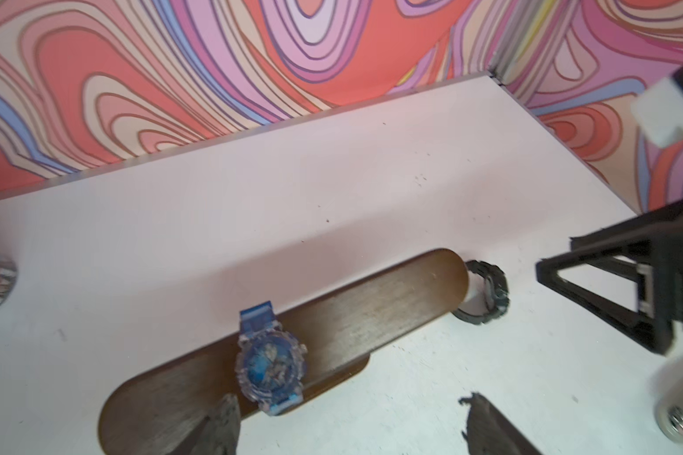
**Question:** For my lab report, what is the width of the blue watch located at [271, 361] (centimetres)?
**Answer:** approx. 3.7 centimeters

**Question:** Camera distance of the blue watch located at [271, 361] (centimetres)?
**Answer:** approx. 16.8 centimeters

